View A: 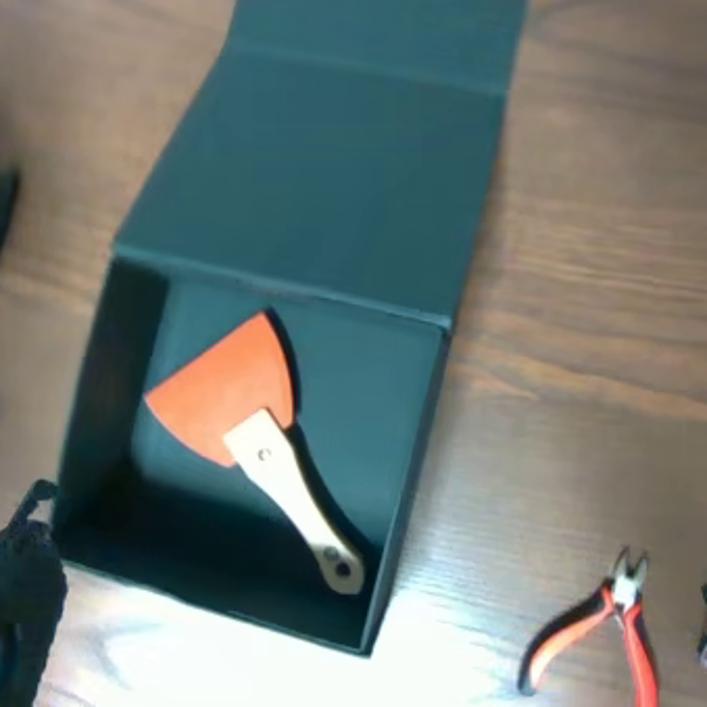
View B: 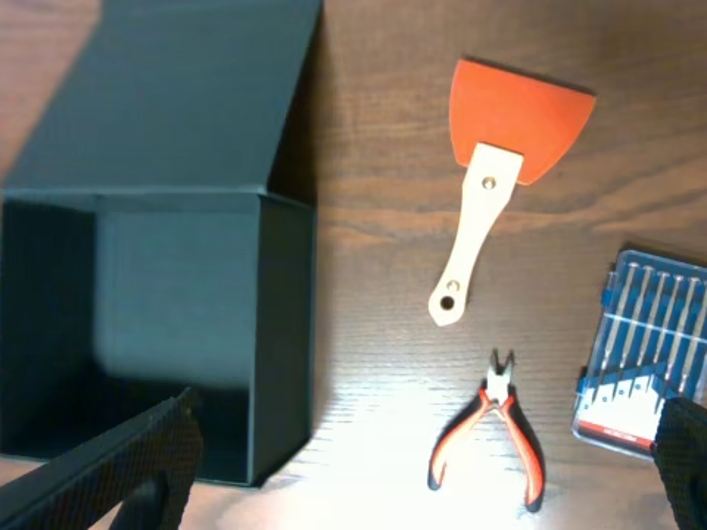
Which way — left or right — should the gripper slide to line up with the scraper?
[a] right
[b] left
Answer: a
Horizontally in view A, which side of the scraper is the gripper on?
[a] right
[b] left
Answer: a
